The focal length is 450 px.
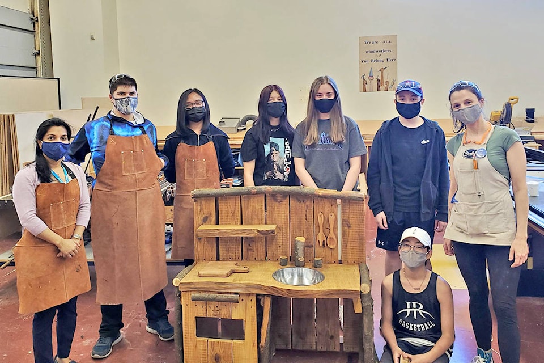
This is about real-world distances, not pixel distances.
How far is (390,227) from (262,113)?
961 mm

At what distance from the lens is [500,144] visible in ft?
6.55

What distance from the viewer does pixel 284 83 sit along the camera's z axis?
637 centimetres

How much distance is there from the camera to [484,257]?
2.11 m

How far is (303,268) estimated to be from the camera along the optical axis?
2098 millimetres

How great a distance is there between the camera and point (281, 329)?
7.94 feet

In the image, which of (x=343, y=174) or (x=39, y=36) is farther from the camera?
(x=39, y=36)

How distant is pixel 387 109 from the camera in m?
6.24

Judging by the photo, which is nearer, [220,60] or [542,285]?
[542,285]

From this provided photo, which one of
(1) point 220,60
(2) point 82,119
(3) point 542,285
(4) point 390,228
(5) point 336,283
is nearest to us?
(5) point 336,283

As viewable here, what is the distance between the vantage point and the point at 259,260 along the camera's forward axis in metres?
2.21

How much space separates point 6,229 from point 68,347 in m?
3.19

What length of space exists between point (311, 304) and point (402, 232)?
62cm

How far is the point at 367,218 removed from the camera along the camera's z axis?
17.7 feet

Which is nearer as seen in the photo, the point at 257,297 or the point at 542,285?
the point at 257,297

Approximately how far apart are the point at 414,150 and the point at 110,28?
5.30 meters

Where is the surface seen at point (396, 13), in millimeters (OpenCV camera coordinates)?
(1646, -2206, 5988)

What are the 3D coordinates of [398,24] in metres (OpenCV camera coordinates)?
(1.67, -2.07, 6.01)

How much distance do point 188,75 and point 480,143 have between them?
5.11 meters

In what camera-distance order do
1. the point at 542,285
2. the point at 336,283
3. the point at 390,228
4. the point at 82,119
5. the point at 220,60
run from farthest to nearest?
1. the point at 220,60
2. the point at 82,119
3. the point at 542,285
4. the point at 390,228
5. the point at 336,283

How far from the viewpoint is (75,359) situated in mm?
2510

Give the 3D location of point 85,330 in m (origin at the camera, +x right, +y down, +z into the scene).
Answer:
(-1.16, 0.93, 2.84)

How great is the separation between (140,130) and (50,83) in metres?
4.42
